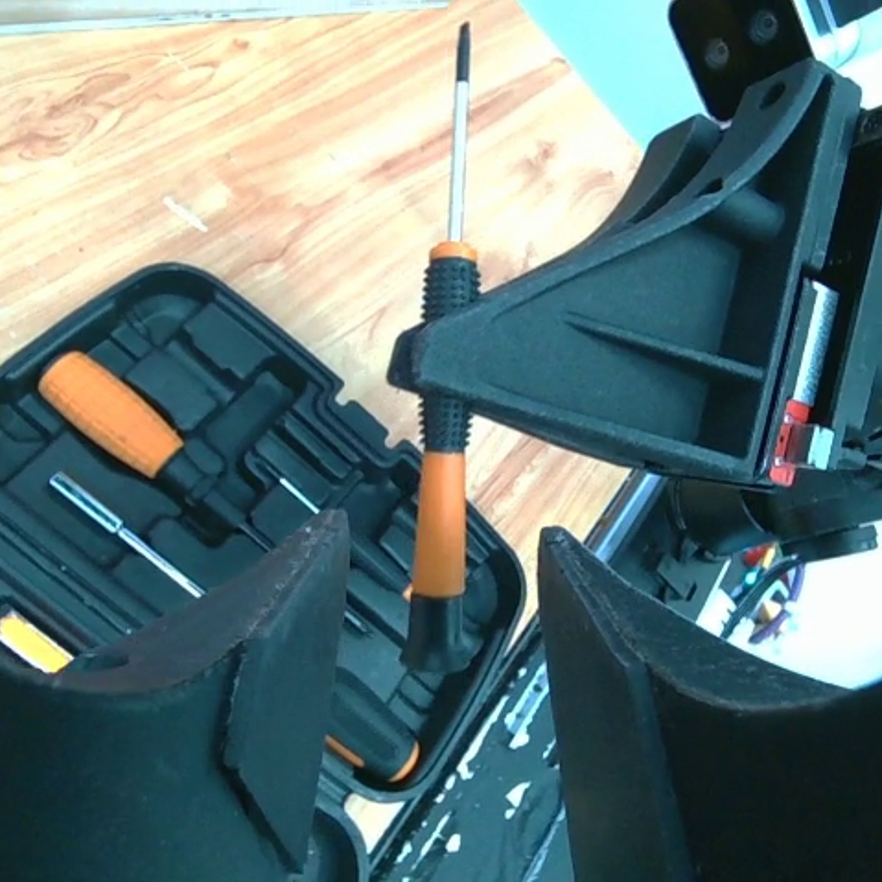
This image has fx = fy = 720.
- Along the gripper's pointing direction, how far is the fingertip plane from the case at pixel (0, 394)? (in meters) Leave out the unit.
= 0.119
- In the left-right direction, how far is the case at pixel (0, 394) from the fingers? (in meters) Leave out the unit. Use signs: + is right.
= -0.185
